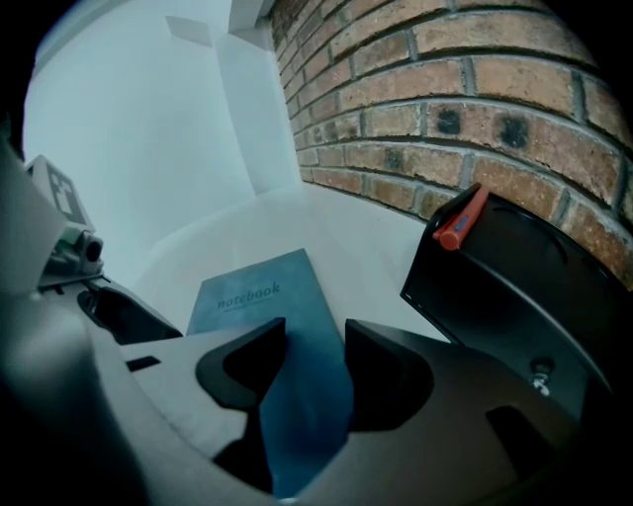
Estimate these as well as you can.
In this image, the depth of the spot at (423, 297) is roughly 98 mm.
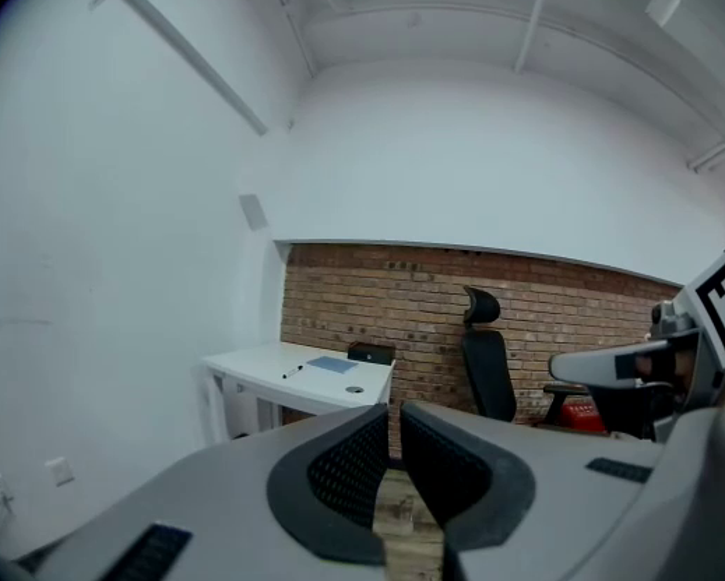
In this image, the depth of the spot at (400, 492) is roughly 1013 mm.
